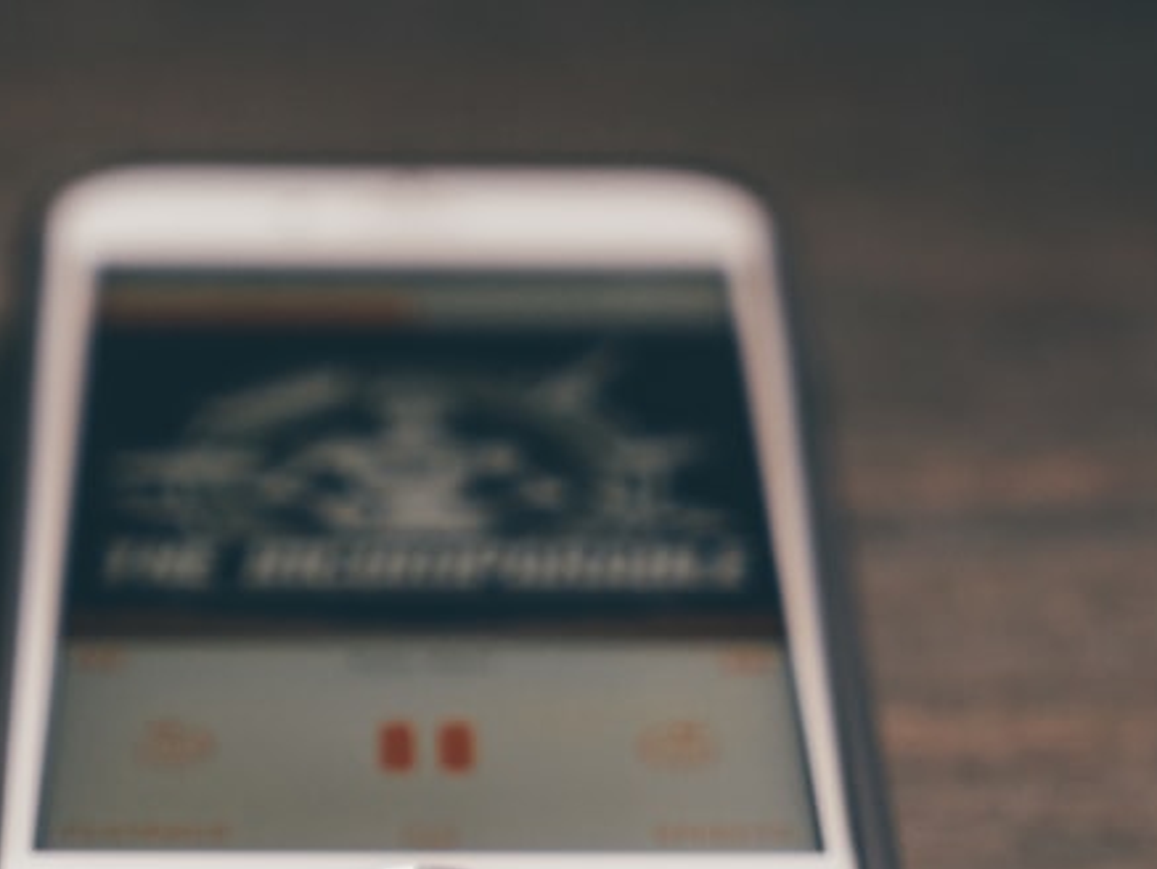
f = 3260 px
[request] How far would I have to move to get from the smartphone at pixel (427, 666) to the spot at (851, 202) in a straight line (cm)? Round it. Answer in JSON.
[reply] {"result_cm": 11}
[request] At what distance from the camera does the smartphone appear (cm)? Round it. Answer in JSON.
[reply] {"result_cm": 27}
[request] Please report the distance between the lens and the phone screen. (in cm) Round it. Answer in JSON.
[reply] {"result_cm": 27}
[request] So how far is the phone screen at pixel (419, 573) from the spot at (210, 99) (cm)? Round it. Answer in JSON.
[reply] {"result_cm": 11}
